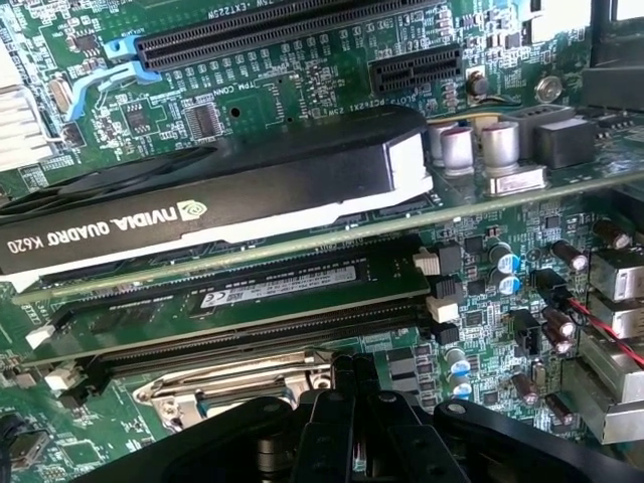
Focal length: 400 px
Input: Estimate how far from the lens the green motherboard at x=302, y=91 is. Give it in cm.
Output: ~12.5 cm.
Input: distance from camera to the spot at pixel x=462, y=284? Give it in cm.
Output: ~15.5 cm.
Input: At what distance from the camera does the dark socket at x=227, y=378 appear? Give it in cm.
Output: ~17.0 cm.
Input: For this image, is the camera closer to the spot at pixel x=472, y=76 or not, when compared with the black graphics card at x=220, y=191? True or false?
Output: False.
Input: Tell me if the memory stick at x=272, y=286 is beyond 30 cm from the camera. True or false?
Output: False.
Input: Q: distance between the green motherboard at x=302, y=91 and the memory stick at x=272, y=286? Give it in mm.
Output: ~65 mm.
